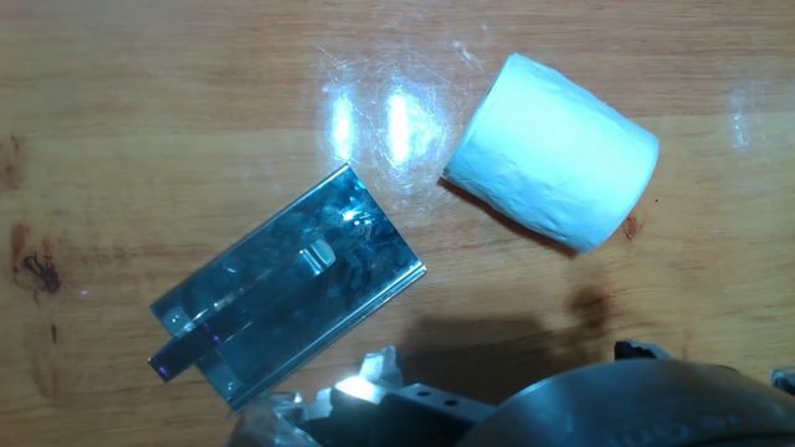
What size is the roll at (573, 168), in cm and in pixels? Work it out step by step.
Physical span: about 11.1 cm
Opposite edges: (477, 110), (634, 205)
Span in the image = sqrt((634 - 477)^2 + (205 - 110)^2) = 184 px
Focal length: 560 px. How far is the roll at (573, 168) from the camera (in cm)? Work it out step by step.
Depth = focal length * physical span / span in the image = 560 * 11.1 / 184 = 33.8 cm
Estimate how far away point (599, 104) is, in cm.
35.6
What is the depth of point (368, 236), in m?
0.423
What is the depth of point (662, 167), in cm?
42.5
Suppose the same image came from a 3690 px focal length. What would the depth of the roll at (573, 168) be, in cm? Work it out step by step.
Depth = focal length * physical span / span in the image = 3690 * 11.1 / 184 = 222.6 cm
